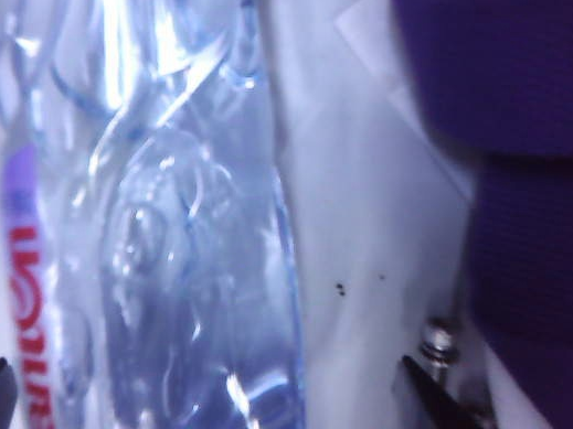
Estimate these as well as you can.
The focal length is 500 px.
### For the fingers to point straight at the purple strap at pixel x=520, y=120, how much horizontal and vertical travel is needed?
right: 6.1 cm and up: 3.7 cm

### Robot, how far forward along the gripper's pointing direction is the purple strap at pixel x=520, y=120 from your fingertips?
2.8 cm

